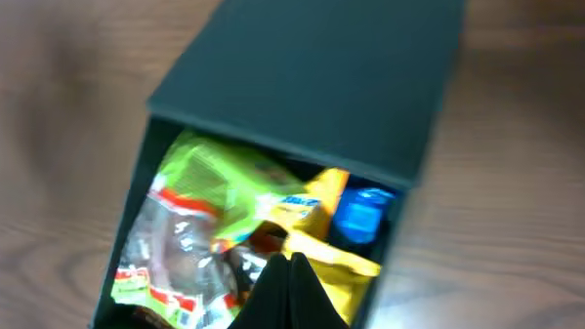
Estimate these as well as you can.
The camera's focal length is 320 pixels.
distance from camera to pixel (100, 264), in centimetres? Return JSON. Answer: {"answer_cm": 34.1}
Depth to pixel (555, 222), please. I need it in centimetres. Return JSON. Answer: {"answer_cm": 22.8}
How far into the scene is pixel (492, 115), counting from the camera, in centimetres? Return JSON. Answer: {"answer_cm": 24.2}
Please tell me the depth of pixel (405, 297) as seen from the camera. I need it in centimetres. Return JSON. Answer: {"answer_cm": 25.3}
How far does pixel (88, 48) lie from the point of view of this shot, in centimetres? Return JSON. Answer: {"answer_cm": 36.2}
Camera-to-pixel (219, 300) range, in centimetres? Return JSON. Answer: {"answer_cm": 20.0}
